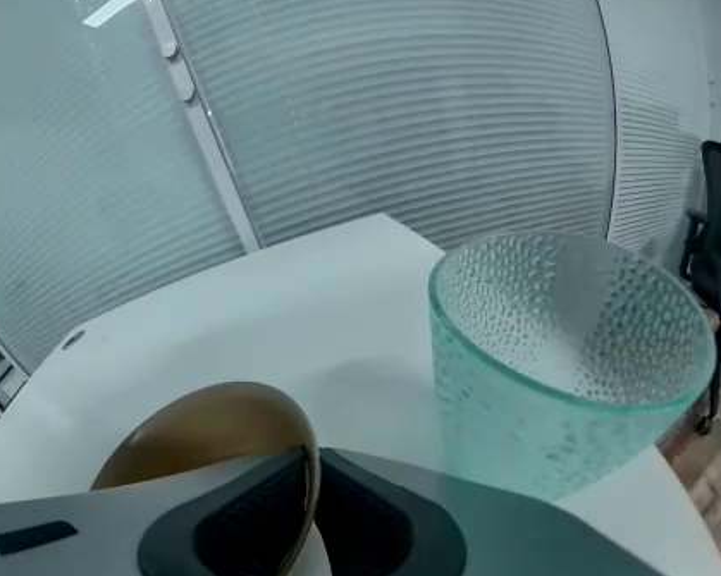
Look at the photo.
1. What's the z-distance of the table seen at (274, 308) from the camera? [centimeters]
28.6cm
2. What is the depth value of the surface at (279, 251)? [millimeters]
439mm
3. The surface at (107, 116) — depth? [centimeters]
33.3cm
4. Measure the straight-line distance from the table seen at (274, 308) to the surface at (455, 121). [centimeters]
55.4cm
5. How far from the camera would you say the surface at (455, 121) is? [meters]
0.528m
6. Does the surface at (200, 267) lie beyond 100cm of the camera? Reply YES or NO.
NO
